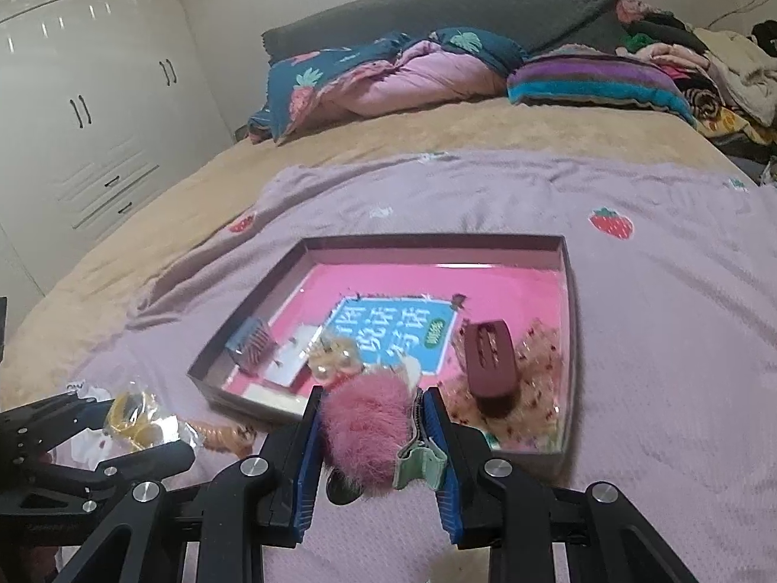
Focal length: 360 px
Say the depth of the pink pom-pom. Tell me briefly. Its depth is about 4.1 inches.
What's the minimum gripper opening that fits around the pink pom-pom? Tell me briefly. I'd say 1.0 inches.
